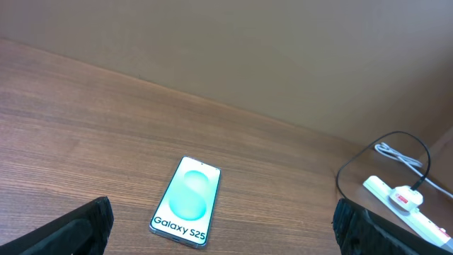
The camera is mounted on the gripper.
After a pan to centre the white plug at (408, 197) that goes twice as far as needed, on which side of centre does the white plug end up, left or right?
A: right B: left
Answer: B
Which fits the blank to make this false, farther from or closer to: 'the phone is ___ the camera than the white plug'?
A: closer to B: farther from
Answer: B
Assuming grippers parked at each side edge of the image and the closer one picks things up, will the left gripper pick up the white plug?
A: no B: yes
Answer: A
